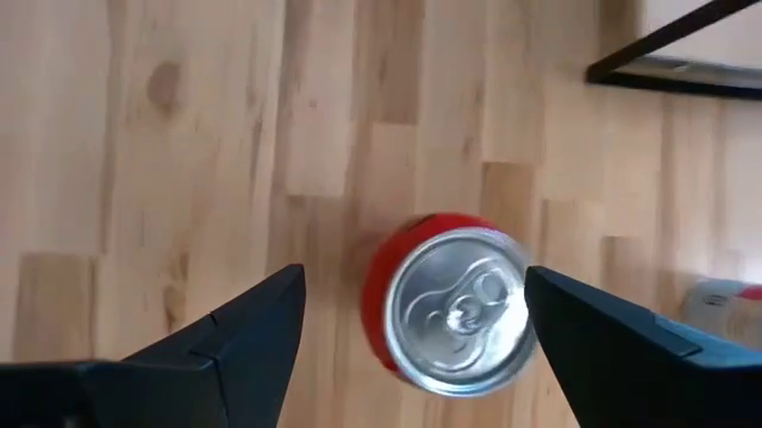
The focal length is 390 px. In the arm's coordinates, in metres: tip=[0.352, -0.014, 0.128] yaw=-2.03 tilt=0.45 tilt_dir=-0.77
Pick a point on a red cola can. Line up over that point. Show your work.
Red cola can: pixel (453, 307)
Spot straight below the gripper: (416, 277)
Error right in the picture ≈ 0.011 m
Error up in the picture ≈ -0.009 m
Picture right, in the arm's axes = (cos(yaw), sin(yaw)) = (cos(-2.03), sin(-2.03)) = (-0.443, -0.896)
Picture up, in the arm's axes = (-sin(yaw), cos(yaw)) = (0.896, -0.443)
Move = error right * picture right + error up * picture up = 0.011 * (-0.443, -0.896) + (-0.009) * (0.896, -0.443) = (-0.013, -0.006) m
Goal = tip + move = (0.352, -0.014) + (-0.013, -0.006) = (0.339, -0.020) m
Length of the move = sqrt((-0.013)^2 + (-0.006)^2) = 0.014 m
Already lined up (within 0.02 m)? 0.014 < 0.02, so yes
